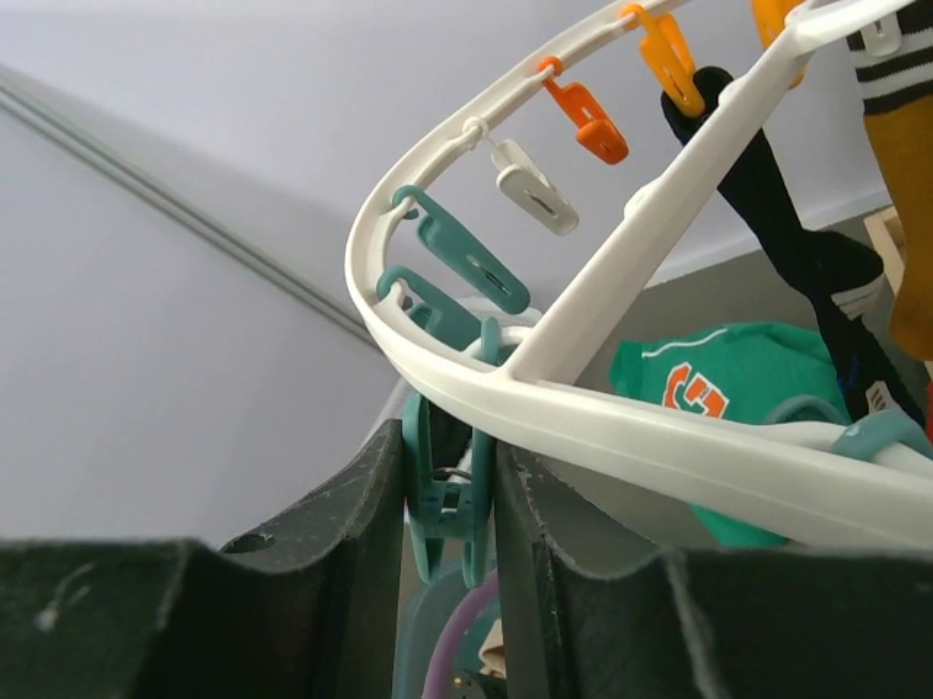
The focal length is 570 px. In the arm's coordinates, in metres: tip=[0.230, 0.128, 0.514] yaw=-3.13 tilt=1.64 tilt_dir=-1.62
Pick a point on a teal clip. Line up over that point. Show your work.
Teal clip: at (438, 503)
Where the gripper would land: (452, 431)
Offset right in the picture ≈ -0.002 m
Offset up in the picture ≈ -0.021 m
Picture right, in the arm's axes = (cos(yaw), sin(yaw)) = (cos(-3.13), sin(-3.13)) = (-1.000, -0.012)
Picture up, in the arm's axes = (-sin(yaw), cos(yaw)) = (0.012, -1.000)
Move = offset right × picture right + offset up × picture up = -0.002 × (-1.000, -0.012) + (-0.021) × (0.012, -1.000) = (0.002, 0.021) m
New position = tip + move = (0.230, 0.128) + (0.002, 0.021) = (0.232, 0.149) m
Distance to move = √(0.002² + 0.021²) = 0.021 m
Lined up already (within 0.02 m)? 0.021 ≥ 0.02, so no
